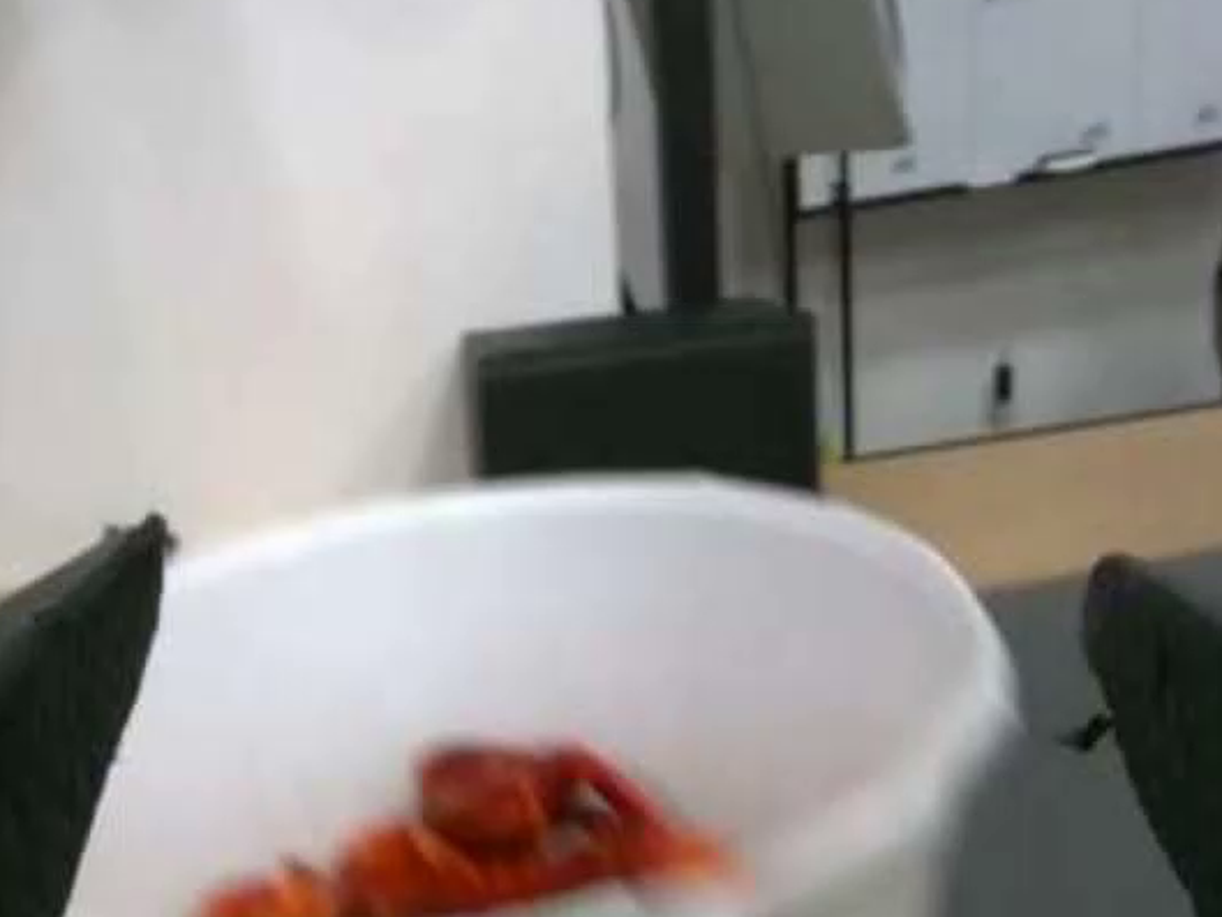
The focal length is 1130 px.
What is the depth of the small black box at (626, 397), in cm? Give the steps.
True size ≈ 20.1 cm
Edge pixels: (472, 397), (814, 397)
Size in pixels = 814 - 472 = 342 px
Depth = focal length * true size / size in pixels = 1130 * 20.1 / 342 = 66.4 cm
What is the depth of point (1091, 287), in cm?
297.1
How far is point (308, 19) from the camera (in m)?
0.707
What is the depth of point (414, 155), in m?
0.732
